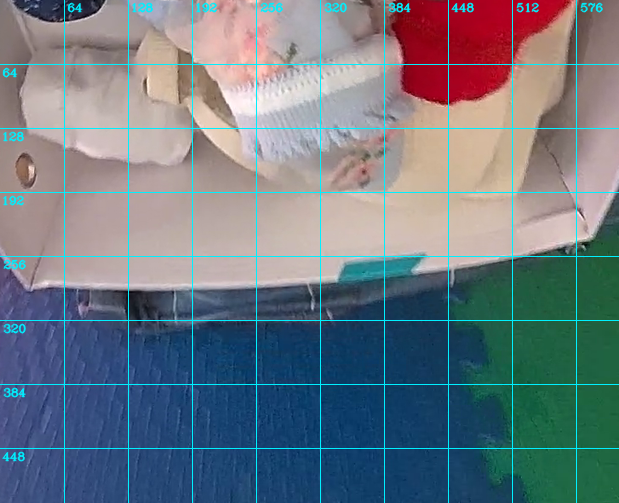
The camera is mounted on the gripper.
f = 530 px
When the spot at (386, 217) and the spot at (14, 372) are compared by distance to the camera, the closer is the spot at (386, 217).
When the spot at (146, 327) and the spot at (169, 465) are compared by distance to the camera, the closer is the spot at (169, 465).
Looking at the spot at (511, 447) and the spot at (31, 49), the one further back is the spot at (511, 447).
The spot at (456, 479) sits 0.342 meters from the camera.
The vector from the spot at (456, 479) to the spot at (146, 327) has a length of 0.302 meters.
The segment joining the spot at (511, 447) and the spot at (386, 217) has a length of 0.224 meters.
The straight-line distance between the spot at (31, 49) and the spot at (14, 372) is 0.345 meters.
